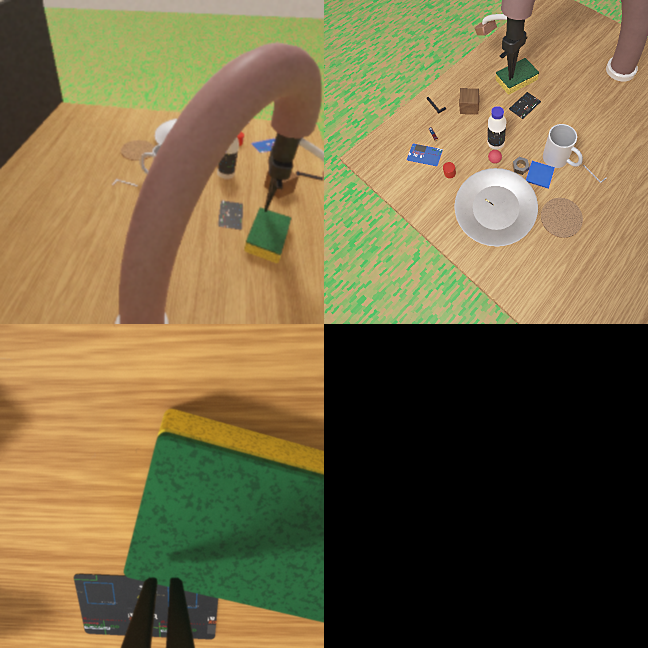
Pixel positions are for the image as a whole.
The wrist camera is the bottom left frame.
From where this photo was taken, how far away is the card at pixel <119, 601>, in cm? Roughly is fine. 21
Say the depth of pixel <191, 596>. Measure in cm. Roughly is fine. 20
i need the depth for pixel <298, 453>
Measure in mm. 138
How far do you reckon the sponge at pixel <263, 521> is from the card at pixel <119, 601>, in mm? 118
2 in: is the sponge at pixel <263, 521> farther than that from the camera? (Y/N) Y.
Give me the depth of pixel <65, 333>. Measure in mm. 137
